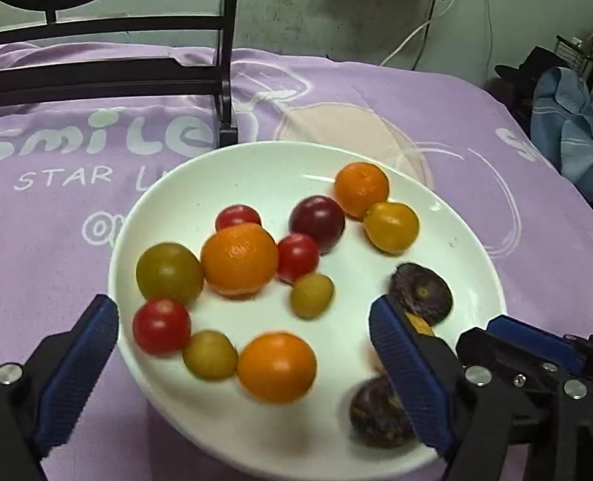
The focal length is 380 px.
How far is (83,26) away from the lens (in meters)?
0.258

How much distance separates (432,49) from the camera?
39.34 inches

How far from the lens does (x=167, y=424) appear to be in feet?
0.559

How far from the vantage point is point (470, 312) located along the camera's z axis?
24.4 cm

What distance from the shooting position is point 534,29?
38.84 inches

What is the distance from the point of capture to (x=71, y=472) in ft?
0.453

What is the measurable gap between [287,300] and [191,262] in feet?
0.226

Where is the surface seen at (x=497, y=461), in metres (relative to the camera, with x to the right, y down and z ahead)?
(0.040, 0.043, 0.055)

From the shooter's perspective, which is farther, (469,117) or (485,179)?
(469,117)

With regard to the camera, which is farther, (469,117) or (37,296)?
(469,117)

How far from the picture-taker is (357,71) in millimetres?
467

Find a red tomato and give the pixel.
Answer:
[161,326]

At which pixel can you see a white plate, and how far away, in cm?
(273, 170), 29.6 cm

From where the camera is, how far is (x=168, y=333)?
170 mm

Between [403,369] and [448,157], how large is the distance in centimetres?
33.0

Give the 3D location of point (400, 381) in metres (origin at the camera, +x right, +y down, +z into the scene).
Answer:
(0.030, 0.039, 0.097)

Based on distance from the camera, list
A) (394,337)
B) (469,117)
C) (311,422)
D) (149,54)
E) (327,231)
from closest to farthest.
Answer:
(394,337)
(311,422)
(327,231)
(149,54)
(469,117)

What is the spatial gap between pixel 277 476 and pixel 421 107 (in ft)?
1.406

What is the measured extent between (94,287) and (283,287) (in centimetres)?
12.0
